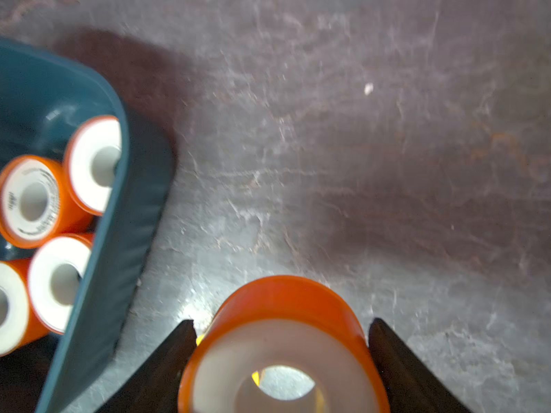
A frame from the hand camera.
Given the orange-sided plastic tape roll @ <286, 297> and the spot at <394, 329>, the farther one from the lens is the spot at <394, 329>.
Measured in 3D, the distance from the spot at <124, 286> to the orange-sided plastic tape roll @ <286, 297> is six inches.
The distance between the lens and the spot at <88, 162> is seven inches.
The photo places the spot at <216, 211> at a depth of eight inches.
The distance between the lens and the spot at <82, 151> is seven inches.
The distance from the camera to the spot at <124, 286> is seven inches.
